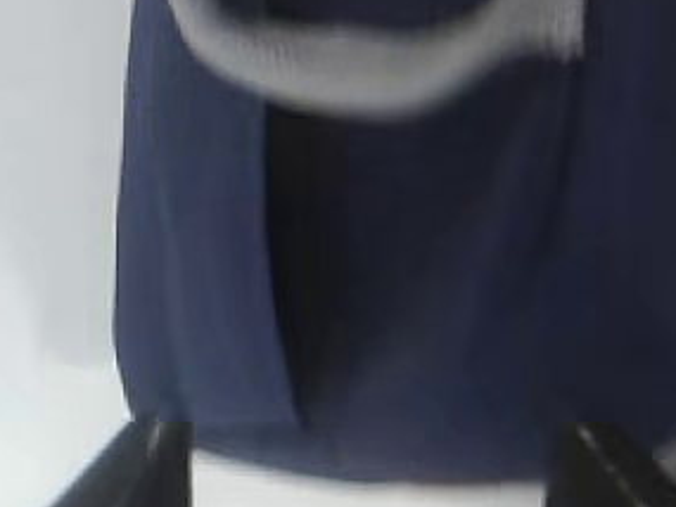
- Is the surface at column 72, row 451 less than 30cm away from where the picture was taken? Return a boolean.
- False
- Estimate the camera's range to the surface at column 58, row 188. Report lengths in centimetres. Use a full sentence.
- Seen from the camera, the surface at column 58, row 188 lies at a depth of 38.6cm.
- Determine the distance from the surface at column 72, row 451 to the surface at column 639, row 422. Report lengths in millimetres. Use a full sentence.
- As the crow flies, the surface at column 72, row 451 to the surface at column 639, row 422 is 222mm.
